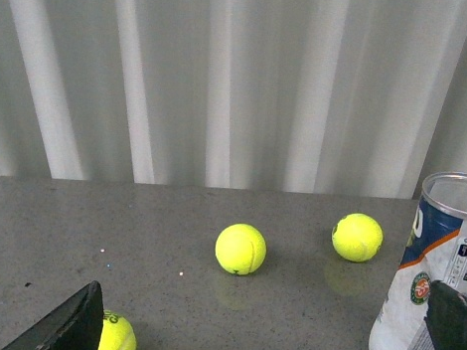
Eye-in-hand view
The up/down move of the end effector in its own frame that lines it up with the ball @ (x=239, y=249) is 0.219 m down.
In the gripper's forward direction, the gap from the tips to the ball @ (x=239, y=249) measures 0.338 m.
